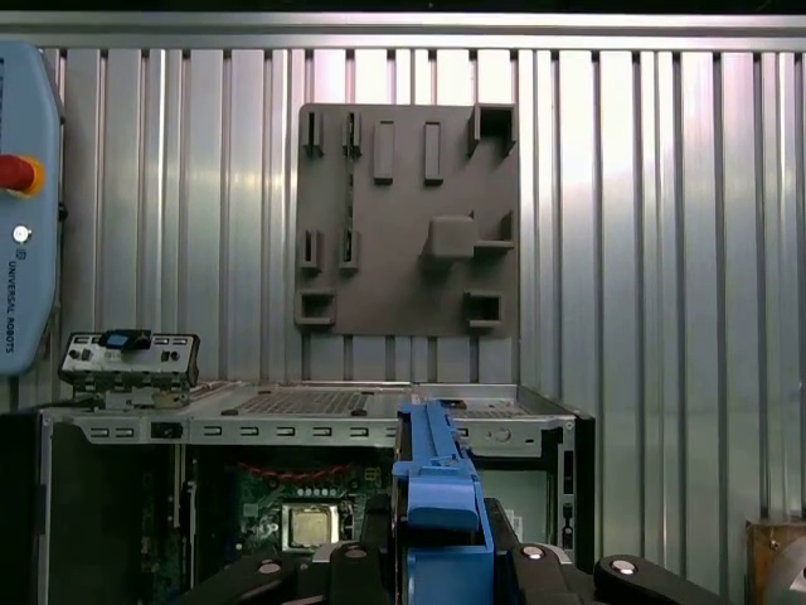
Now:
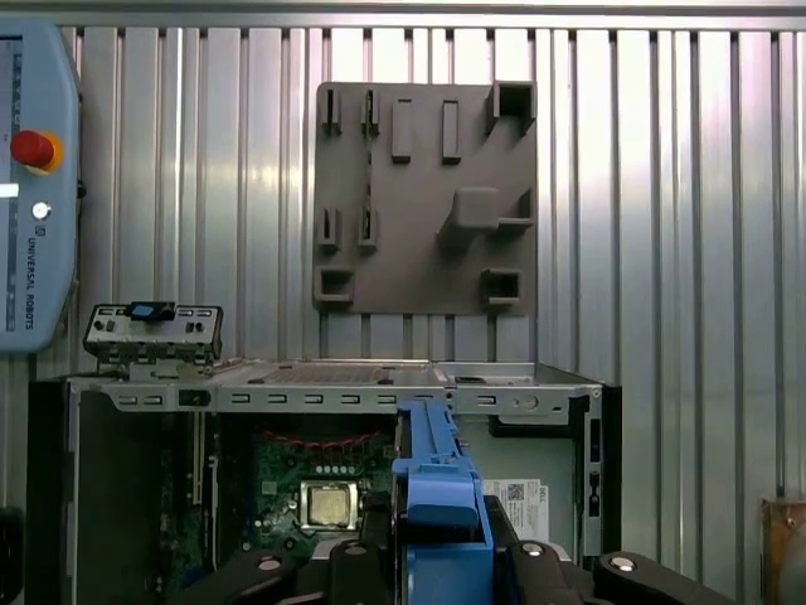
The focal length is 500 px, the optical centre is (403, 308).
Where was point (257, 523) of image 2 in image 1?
[238, 546]
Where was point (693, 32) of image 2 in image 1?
[675, 52]
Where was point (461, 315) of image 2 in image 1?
[443, 337]
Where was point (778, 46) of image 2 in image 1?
[761, 66]
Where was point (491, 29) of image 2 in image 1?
[474, 50]
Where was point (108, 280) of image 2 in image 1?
[91, 299]
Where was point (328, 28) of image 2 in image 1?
[310, 49]
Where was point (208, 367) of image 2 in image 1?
[184, 394]
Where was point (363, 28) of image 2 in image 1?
[345, 49]
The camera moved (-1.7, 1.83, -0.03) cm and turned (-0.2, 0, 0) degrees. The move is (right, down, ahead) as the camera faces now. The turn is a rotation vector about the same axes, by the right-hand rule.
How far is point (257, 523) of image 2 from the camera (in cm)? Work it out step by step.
Same point in image 1: (238, 546)
Lens distortion: small
Corrected for the turn = (238, 546) rotated by (0.2, 0, 0) degrees = (238, 544)
Shift in y = 544 - 523 = 21 px
Pixels from centre = 544 - 308 = 236 px
Depth = (focal length · move down - pixels from centre · move ahead) / shift = (500 · 1.83 - 236 · (-0.03)) / 21 = (915 - (-7.08)) / 21 = 922.08 / 21 = 43.9 cm
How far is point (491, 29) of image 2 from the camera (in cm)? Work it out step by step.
Same point in image 1: (474, 50)
Lens distortion: small
Corrected for the turn = (474, 50) rotated by (0.2, 0, 0) degrees = (474, 48)
Shift in y = 48 - 29 = 19 px
Pixels from centre = 48 - 308 = -260 px
Depth = (focal length · move down - pixels from centre · move ahead) / shift = (500 · 1.83 - (-260) · (-0.03)) / 19 = (915 - 7.8) / 19 = 907.2 / 19 = 47.7 cm
